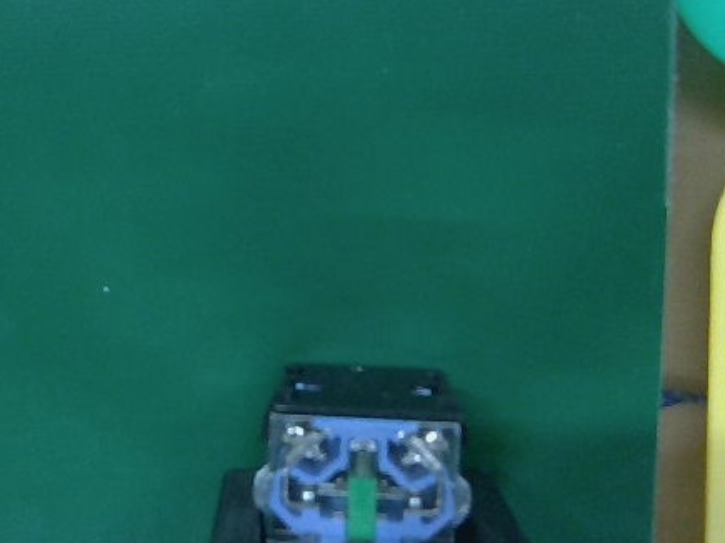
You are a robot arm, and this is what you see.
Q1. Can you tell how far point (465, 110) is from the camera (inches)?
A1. 5.7 inches.

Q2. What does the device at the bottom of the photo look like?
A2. It is a black device with a clear front cover, showing blue and metal parts inside.

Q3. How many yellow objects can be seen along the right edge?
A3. Just one.

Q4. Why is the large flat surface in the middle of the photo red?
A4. It isn't red; it's green.

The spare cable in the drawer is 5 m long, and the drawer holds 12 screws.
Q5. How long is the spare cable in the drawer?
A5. 5 m

